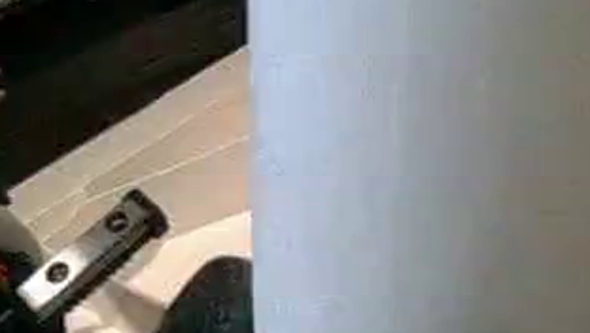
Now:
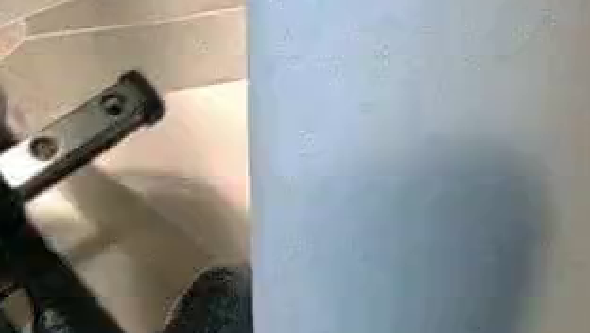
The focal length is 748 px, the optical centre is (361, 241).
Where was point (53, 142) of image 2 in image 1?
[66, 266]
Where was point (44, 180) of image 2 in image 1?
[63, 302]
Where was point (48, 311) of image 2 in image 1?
out of view
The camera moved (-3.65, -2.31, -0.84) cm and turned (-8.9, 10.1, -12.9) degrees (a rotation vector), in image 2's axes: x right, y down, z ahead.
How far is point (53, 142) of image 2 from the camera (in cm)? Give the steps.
In image 1: (66, 266)
Lens distortion: small
Corrected for the turn = (66, 266) rotated by (8.9, -10.1, 12.9) degrees = (-89, 57)
Shift in x = -89 − 53 = -142 px
Pixels from centre = -89 − 361 = -450 px
Depth = (focal length × move right − pixels from centre × move ahead) / shift = (748 × (-3.65) − (-450) × (-0.84)) / (-142) = (-2730.2 − 378) / (-142) = -3108.2 / (-142) = 21.9 cm
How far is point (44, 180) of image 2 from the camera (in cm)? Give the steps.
In image 1: (63, 302)
Lens distortion: small
Corrected for the turn = (63, 302) rotated by (8.9, -10.1, 12.9) degrees = (-98, 96)
Shift in x = -98 − 44 = -142 px
Pixels from centre = -98 − 361 = -459 px
Depth = (focal length × move right − pixels from centre × move ahead) / shift = (748 × (-3.65) − (-459) × (-0.84)) / (-142) = (-2730.2 − 385.56) / (-142) = -3115.76 / (-142) = 21.9 cm
